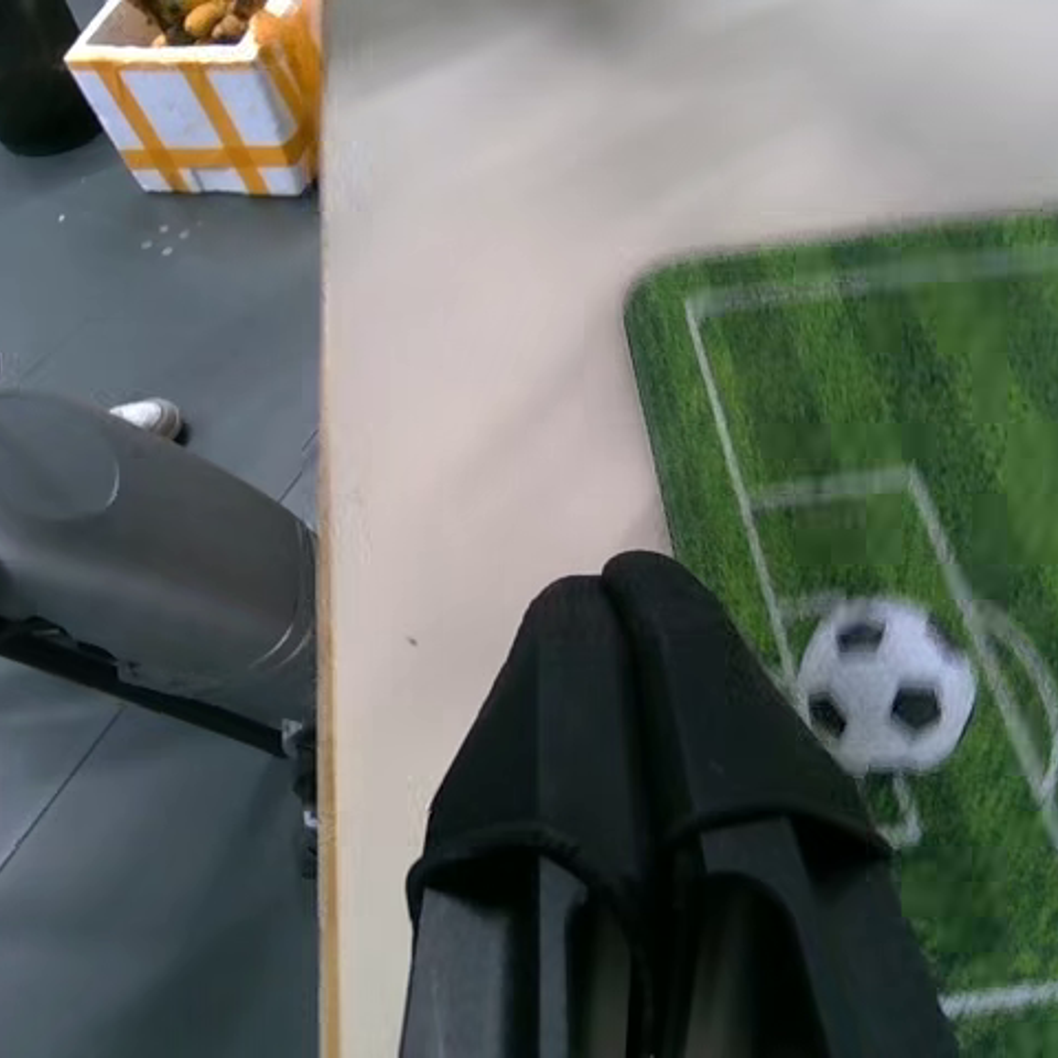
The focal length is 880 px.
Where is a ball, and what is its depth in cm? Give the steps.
Position in the image: (887, 686)
Opposite edges: (823, 618), (945, 760)
Size in the image = √((945 − 823)² + (760 − 618)²) = 187 px
Real size ≈ 2.6 cm
Distance = focal length × real size ÷ size in the image = 880 × 2.6 ÷ 187 = 12.2 cm
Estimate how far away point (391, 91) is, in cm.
22.8
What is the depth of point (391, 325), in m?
0.179
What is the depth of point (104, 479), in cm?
32.6
